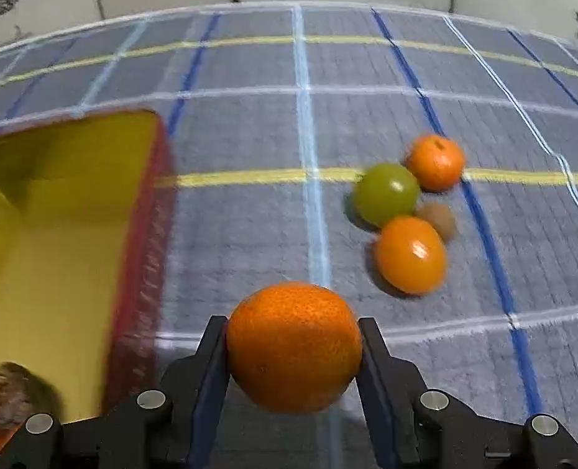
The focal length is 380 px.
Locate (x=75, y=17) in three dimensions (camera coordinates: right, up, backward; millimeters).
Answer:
(-655, 660, -896)

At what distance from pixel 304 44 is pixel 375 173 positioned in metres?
0.239

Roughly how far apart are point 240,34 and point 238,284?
31.8 cm

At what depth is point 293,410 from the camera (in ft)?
0.335

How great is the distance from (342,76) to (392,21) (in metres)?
0.181

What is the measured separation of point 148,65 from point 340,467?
38.4 cm

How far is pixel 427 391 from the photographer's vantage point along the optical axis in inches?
3.10

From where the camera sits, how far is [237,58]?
0.350 m

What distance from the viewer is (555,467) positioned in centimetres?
4.9

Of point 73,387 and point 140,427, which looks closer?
point 140,427

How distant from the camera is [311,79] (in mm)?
319

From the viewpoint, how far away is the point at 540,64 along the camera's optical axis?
0.375m

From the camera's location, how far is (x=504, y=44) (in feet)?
1.317

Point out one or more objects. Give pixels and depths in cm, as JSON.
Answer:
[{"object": "green fruit", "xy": [386, 192], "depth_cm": 19.5}, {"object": "small brown fruit", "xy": [439, 220], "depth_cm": 19.3}, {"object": "red tin", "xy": [143, 279], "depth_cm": 16.4}]

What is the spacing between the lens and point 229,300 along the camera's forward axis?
19.0 cm

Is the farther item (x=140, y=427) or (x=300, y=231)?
(x=300, y=231)

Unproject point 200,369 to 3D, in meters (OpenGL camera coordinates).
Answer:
(-0.021, -0.033, -0.087)

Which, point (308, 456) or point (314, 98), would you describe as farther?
point (314, 98)
